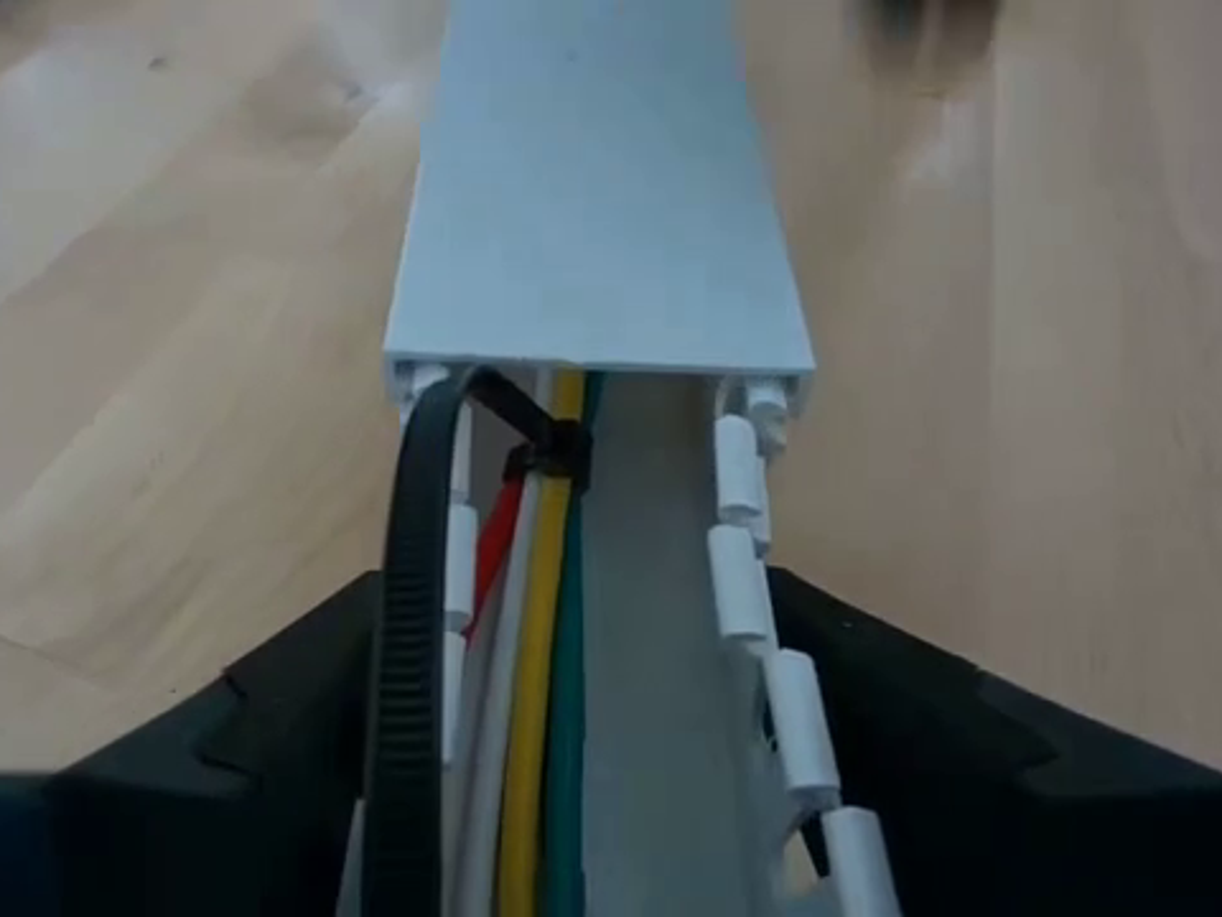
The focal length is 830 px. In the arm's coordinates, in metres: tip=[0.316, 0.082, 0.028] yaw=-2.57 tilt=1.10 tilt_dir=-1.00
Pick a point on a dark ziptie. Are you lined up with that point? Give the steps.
Dark ziptie: at (431, 612)
Spot straight below the gripper: (574, 676)
Offset right in the picture: about -0.017 m
Offset up in the picture: about -0.022 m (measured parallel to the ground, though from here the point appears above the landing spot)
Picture right, in the arm's axes = (cos(yaw), sin(yaw)) = (cos(-2.57), sin(-2.57)) = (-0.841, -0.541)
Picture up, in the arm's axes = (-sin(yaw), cos(yaw)) = (0.541, -0.841)
Move = offset right * picture right + offset up * picture up = -0.017 * (-0.841, -0.541) + (-0.022) * (0.541, -0.841) = (0.002, 0.028) m
Goal = tip + move = (0.316, 0.082) + (0.002, 0.028) = (0.318, 0.110) m
Distance to move = sqrt(0.002^2 + 0.028^2) = 0.028 m
Lined up (within 0.02 m)? 0.028 >= 0.02, so no
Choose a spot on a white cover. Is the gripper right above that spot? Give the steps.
White cover: at (591, 179)
Spot straight below the gripper: (574, 676)
Offset right in the picture: about 0.002 m
Offset up in the picture: about 0.047 m
Picture right, in the arm's axes = (cos(yaw), sin(yaw)) = (cos(-2.57), sin(-2.57)) = (-0.841, -0.541)
Picture up, in the arm's axes = (-sin(yaw), cos(yaw)) = (0.541, -0.841)
Move = offset right * picture right + offset up * picture up = 0.002 * (-0.841, -0.541) + 0.047 * (0.541, -0.841) = (0.024, -0.041) m
Goal = tip + move = (0.316, 0.082) + (0.024, -0.041) = (0.340, 0.041) m
Distance to move = sqrt(0.024^2 + (-0.041)^2) = 0.048 m
Lined up (within 0.02 m)? 0.048 >= 0.02, so no
